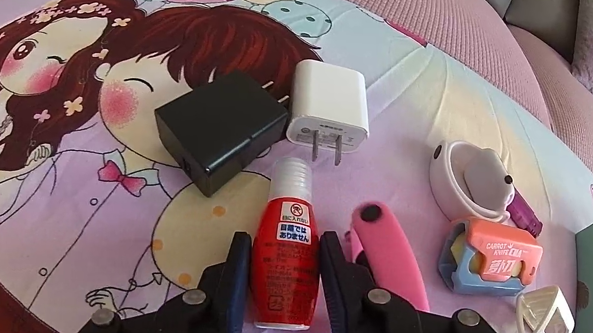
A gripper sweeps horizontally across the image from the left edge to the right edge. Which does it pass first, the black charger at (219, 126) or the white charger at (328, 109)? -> The black charger.
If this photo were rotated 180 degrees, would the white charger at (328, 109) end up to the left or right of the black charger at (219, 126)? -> Left.
